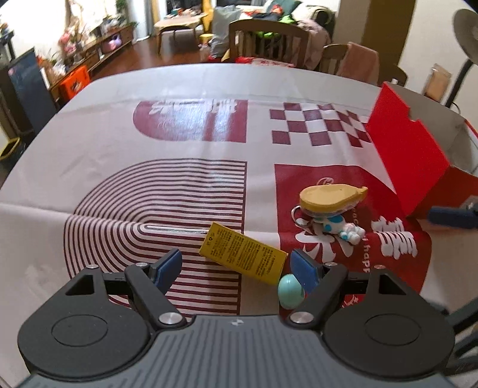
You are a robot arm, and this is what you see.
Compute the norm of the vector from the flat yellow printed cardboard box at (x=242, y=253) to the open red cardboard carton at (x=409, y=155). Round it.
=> It's about 10 inches.
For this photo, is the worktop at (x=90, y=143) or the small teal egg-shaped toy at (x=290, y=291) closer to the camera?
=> The small teal egg-shaped toy sits closer.
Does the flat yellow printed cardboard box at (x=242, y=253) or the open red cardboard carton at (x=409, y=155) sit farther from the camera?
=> The open red cardboard carton is the farther one.
